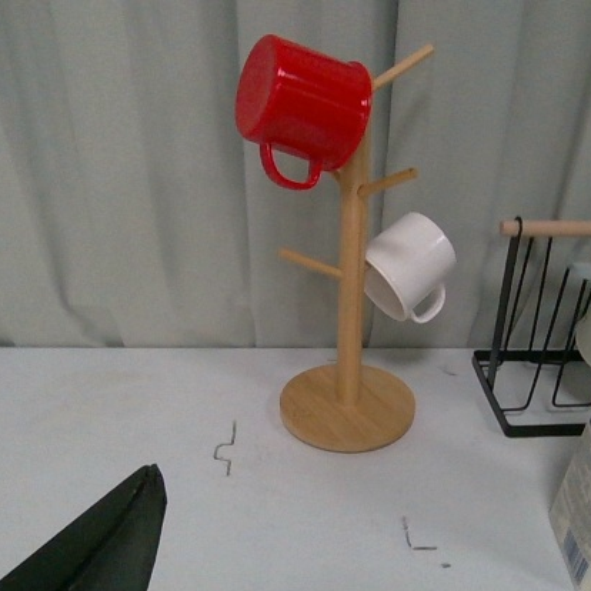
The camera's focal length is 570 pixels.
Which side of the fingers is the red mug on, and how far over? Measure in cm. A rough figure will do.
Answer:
Just about 3 cm to the left.
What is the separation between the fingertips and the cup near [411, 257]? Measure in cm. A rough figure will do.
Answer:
It measures 38 cm.
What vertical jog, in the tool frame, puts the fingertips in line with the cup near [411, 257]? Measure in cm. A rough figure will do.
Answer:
The gripper should go 10 cm down.
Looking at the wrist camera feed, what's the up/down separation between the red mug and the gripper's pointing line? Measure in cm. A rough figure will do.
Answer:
That's 3 cm up, gripper frame.
